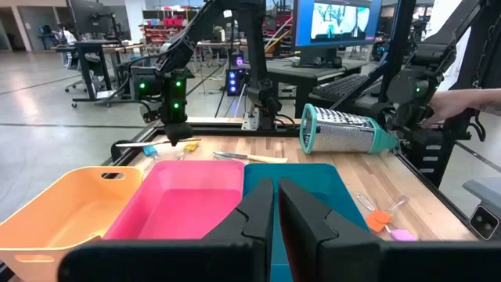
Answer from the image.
Give the along-axis distance from the fingertip plane to the pink tray at (186, 196).
=> 0.35 metres
What left-right shift would put the TCP in line with the pink tray at (186, 196)?
=> 0.14 metres left
